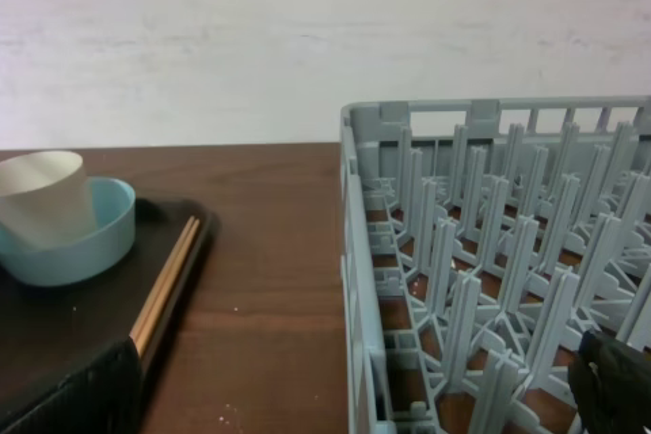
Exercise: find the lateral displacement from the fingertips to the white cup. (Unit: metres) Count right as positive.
-0.233
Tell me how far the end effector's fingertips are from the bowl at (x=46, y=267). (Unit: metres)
0.341
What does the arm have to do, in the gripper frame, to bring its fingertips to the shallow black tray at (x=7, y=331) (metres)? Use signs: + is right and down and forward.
-0.249, 0.139, 0.178
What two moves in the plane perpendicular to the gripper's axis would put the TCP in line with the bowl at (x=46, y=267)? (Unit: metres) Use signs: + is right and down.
-0.238, 0.110
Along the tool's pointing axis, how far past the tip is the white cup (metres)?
0.224
